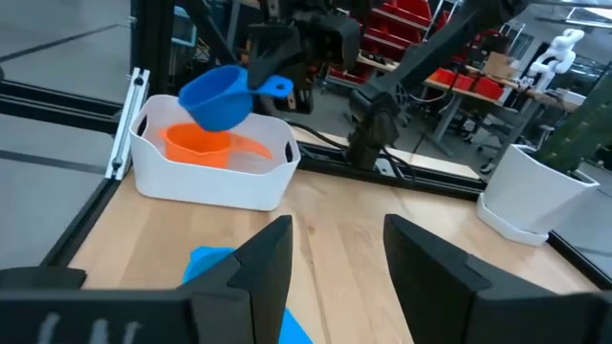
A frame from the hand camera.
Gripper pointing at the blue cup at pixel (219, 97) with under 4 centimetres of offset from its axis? No
